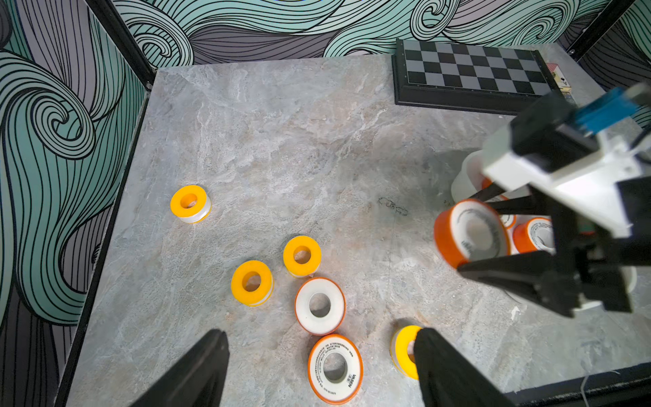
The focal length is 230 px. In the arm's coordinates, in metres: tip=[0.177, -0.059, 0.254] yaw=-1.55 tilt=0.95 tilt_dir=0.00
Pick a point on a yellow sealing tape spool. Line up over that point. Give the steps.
Yellow sealing tape spool: at (252, 269)
Where the gripper would land: (316, 334)
Gap right in the picture ≈ -0.097 m
Gap up in the picture ≈ 0.082 m
Picture right, in the arm's axes = (cos(yaw), sin(yaw)) = (cos(-1.55), sin(-1.55)) = (0.021, -1.000)
Picture up, in the arm's axes = (-sin(yaw), cos(yaw)) = (1.000, 0.021)
Move = gap right * picture right + gap up * picture up = -0.097 * (0.021, -1.000) + 0.082 * (1.000, 0.021) = (0.080, 0.099) m
Target = tip + move = (0.177, -0.059) + (0.080, 0.099) = (0.257, 0.040) m
Length of the move = sqrt(0.080^2 + 0.099^2) = 0.127 m
Lined up already (within 0.02 m)? 0.127 >= 0.02, so no
